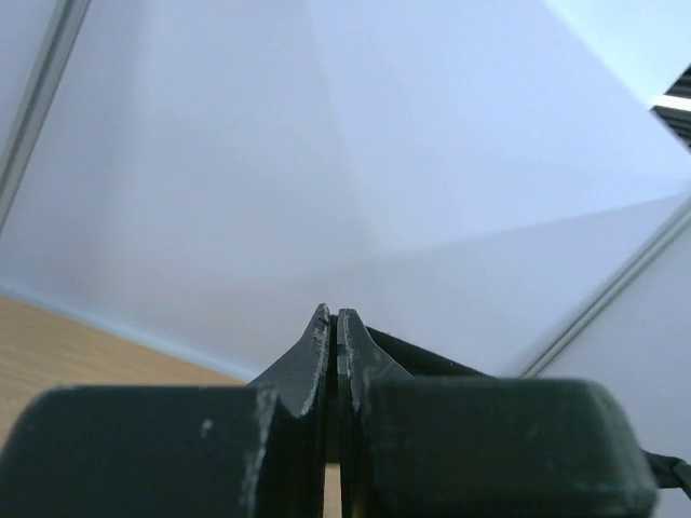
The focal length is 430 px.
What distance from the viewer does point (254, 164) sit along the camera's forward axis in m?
0.748

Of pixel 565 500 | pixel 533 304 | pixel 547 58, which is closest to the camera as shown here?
pixel 565 500

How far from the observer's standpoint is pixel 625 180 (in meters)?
0.898

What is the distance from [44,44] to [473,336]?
0.981 m

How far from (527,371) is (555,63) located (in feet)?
2.442

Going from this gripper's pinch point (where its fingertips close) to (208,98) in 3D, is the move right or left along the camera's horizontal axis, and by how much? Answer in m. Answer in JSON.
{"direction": "left", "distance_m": 0.221}

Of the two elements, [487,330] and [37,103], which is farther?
[487,330]

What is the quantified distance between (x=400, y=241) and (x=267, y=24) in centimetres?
45.5

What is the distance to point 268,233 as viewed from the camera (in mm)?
811

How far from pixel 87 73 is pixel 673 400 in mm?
1207

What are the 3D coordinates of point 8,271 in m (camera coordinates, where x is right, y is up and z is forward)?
(-0.611, -0.018, 0.757)

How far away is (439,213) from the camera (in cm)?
85.6

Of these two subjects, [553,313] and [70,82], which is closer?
[70,82]

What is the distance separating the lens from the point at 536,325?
41.17 inches

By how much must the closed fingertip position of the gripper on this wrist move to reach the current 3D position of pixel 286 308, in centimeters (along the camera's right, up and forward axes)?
(-12.3, -8.0, 74.6)

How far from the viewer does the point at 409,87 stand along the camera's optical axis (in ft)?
2.404

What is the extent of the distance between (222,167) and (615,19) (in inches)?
29.15

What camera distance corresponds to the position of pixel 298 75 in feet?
2.277

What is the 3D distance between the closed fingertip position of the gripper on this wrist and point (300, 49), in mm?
643

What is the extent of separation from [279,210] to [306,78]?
9.34 inches

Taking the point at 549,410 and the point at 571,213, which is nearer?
the point at 549,410

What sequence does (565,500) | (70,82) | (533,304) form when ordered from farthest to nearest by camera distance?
(533,304) > (70,82) > (565,500)

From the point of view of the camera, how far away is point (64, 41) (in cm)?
61.0

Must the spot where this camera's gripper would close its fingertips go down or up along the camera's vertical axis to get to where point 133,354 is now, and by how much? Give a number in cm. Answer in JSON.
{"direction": "down", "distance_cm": 15.5}

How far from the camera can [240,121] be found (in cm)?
71.1

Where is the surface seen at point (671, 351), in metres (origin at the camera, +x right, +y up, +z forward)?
(0.681, -0.189, 0.879)

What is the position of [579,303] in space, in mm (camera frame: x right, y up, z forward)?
(574, -105, 1038)
